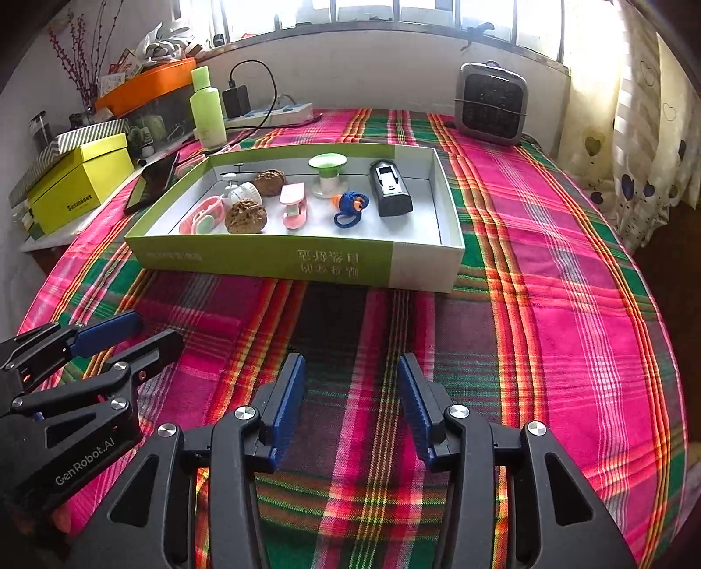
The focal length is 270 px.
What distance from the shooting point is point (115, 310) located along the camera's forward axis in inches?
6.23

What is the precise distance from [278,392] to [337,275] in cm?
8.2

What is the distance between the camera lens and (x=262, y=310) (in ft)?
0.499

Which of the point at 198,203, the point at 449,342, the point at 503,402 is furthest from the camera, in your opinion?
the point at 198,203

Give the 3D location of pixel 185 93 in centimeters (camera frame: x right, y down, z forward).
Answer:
(-40.8, -50.5, 44.2)

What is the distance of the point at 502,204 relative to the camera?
0.706ft

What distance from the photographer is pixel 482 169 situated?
26.4 cm

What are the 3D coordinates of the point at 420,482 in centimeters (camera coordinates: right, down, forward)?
(3.1, 7.9, 9.1)

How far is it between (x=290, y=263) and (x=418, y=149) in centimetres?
16.3

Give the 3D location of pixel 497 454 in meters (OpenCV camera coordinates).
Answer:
(0.044, 0.048, 0.061)

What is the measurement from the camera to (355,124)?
15.06 inches

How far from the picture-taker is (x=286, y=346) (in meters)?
0.137

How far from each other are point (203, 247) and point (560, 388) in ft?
0.740

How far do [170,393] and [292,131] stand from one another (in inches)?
15.83

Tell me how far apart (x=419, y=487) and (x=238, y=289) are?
0.150 meters

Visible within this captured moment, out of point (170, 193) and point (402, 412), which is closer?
point (402, 412)

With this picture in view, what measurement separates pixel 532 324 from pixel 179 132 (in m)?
0.767

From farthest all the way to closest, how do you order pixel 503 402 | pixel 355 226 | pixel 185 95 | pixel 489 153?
1. pixel 185 95
2. pixel 489 153
3. pixel 355 226
4. pixel 503 402

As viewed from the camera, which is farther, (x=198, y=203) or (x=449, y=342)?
(x=198, y=203)

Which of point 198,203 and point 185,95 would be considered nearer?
point 198,203

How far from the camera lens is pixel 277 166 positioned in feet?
0.810

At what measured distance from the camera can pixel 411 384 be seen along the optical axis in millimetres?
92

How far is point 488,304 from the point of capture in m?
0.146
